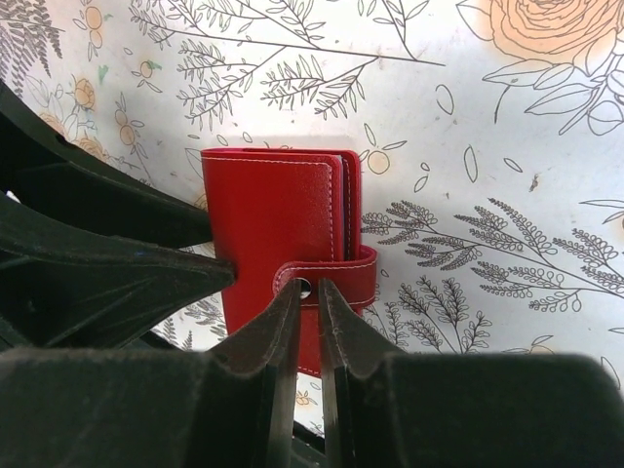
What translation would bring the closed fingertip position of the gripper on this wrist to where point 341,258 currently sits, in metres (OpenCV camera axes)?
(0.014, -0.011, 0.009)

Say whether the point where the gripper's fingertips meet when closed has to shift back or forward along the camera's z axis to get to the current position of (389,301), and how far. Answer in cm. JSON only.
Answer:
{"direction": "forward", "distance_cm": 2.3}

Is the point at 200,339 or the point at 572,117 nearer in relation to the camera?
the point at 572,117

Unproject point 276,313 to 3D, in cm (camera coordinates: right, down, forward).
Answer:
(-1.0, 2.1, 10.6)

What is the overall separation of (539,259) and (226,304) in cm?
14.5

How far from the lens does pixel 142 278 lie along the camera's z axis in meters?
0.156

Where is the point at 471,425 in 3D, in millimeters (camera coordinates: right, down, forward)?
(13, 15, 30)

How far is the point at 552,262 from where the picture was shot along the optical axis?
135 mm

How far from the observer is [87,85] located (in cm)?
22.1

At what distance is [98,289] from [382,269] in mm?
117

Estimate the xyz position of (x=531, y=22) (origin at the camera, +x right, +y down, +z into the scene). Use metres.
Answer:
(0.067, -0.065, 0.115)

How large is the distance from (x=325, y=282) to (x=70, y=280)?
0.095m

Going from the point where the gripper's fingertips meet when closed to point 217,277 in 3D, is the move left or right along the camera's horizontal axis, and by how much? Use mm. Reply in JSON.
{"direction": "left", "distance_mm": 42}

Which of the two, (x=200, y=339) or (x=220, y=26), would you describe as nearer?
(x=220, y=26)

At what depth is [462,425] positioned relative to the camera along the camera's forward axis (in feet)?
0.098

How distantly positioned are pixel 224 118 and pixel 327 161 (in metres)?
0.067

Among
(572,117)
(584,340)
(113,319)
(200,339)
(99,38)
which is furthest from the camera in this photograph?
(200,339)

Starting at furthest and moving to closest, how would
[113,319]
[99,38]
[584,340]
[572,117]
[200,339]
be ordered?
[200,339] > [99,38] > [113,319] > [584,340] > [572,117]

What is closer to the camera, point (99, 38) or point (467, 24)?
point (467, 24)

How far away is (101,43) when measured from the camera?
204mm

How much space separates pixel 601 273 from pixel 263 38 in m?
0.155

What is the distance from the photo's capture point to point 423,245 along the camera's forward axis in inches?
6.13

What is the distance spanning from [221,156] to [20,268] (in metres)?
0.086

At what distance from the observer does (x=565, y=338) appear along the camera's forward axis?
0.141 m

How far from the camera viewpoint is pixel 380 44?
0.137 meters

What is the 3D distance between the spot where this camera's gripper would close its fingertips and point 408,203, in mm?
52

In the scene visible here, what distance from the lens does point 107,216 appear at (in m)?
0.176
